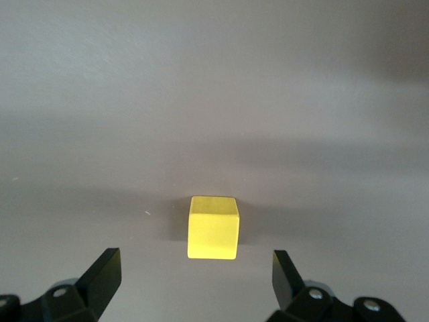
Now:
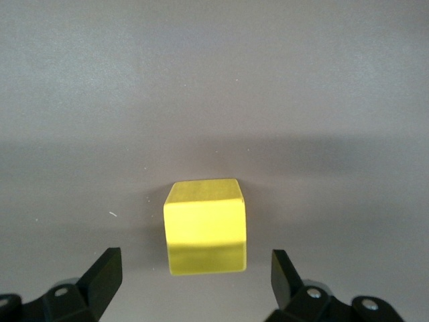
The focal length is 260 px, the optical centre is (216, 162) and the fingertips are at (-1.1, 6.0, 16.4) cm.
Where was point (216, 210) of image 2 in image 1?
[221, 221]
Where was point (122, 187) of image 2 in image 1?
[156, 195]
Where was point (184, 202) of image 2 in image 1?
[201, 213]
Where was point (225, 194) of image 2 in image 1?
[227, 210]
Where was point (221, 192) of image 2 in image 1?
[225, 208]
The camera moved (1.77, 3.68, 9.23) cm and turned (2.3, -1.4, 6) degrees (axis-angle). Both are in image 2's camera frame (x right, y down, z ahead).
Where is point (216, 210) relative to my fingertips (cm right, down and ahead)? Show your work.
Same point in image 1: (221, 221)
Lens distortion: small
Without the rotation = (221, 221) rotated by (-2.3, 1.4, -6) degrees = (234, 231)
Disparity in y = 231 - 210 = 21 px
Pixels from centre = 231 - 162 = 69 px
Depth = (focal length × move down - pixels from centre × move ahead) / disparity = (260 × 3.68 - 69 × 9.23) / 21 = (956.8 - 636.87) / 21 = 319.93 / 21 = 15.2 cm
Right of the camera = (x - centre x) × depth / focal length = (216 - 216) × 15.2 / 260 = 0.0 cm
Down from the camera = (y - centre y) × depth / focal length = (210 - 162) × 15.2 / 260 = 2.8 cm
From the fingertips = (right, down, depth) - fingertips = (0.0, 2.8, 15.2) - (-1.1, 6.0, 16.4) = (1.1, -3.2, -1.2) cm
If I closed now, would that point be between the fingertips? no
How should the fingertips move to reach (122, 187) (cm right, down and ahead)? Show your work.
Same point in image 1: (156, 195)
Lens distortion: small
Without the rotation = (156, 195) rotated by (-2.3, 1.4, -6) degrees = (167, 211)
Disparity in x = 167 - 122 = 45 px
Pixels from centre = 167 - 216 = -49 px
Depth = (focal length × move right - pixels from centre × move ahead) / disparity = (260 × 1.77 - (-49) × 9.23) / 45 = (460.2 - (-452.27)) / 45 = 912.47 / 45 = 20.3 cm
Right of the camera = (x - centre x) × depth / focal length = (122 - 216) × 20.3 / 260 = -7.3 cm
Down from the camera = (y - centre y) × depth / focal length = (187 - 162) × 20.3 / 260 = 2.0 cm
From the fingertips = (right, down, depth) - fingertips = (-7.3, 2.0, 20.3) - (-1.1, 6.0, 16.4) = (-6.2, -4.0, 3.9) cm
If I closed now, would that point be between the fingertips? no
